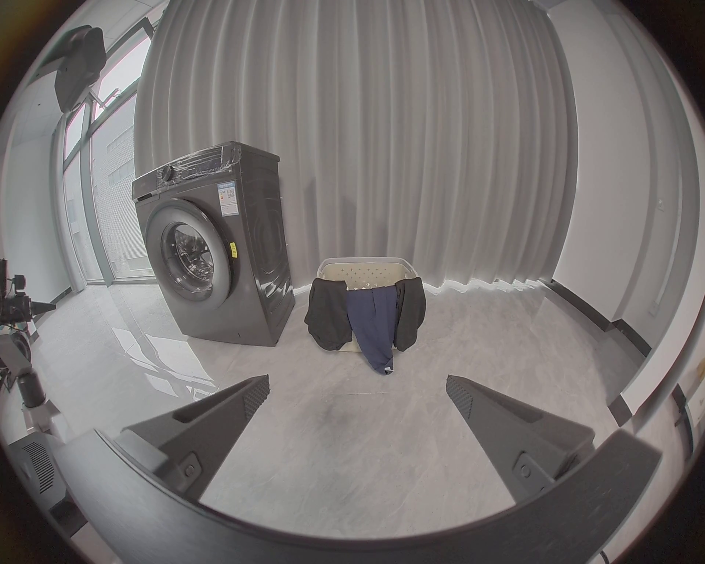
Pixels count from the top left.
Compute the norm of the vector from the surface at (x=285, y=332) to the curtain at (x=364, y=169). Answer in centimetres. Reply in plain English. From the surface at (x=285, y=332) to the curtain at (x=364, y=169) it is 96.9 cm.
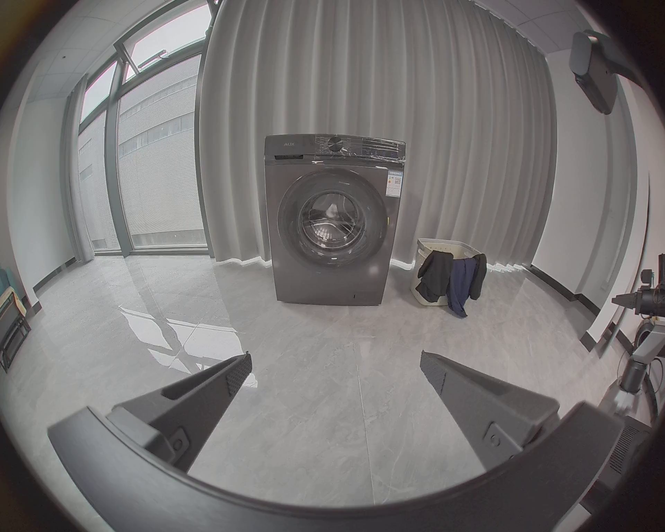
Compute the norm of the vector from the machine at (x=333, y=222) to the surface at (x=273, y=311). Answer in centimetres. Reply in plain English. From the machine at (x=333, y=222) to the surface at (x=273, y=311) it is 56.9 cm.
